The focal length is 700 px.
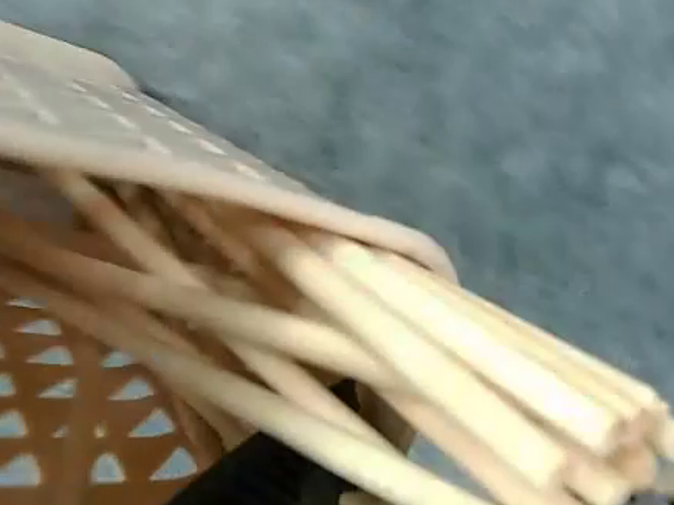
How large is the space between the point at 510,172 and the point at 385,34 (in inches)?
2.10

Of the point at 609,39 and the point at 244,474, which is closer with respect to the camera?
the point at 244,474

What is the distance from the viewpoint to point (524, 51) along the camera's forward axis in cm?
19.6

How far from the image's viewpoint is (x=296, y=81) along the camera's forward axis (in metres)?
0.209

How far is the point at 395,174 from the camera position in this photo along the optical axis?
0.212 metres

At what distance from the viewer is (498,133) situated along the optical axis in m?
0.204

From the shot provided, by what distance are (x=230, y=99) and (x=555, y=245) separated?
107 millimetres

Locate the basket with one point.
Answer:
[87,127]

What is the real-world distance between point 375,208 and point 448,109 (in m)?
0.037

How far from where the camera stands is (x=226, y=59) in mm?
211

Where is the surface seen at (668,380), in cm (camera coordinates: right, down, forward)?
(10.8, 4.2, 21.9)

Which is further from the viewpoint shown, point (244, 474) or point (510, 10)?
point (510, 10)

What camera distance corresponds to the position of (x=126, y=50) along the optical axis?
21.7 cm

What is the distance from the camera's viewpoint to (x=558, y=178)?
0.671ft

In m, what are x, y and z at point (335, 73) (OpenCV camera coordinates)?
(0.000, -0.052, 0.207)

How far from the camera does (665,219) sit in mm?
203

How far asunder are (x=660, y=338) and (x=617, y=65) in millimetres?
86
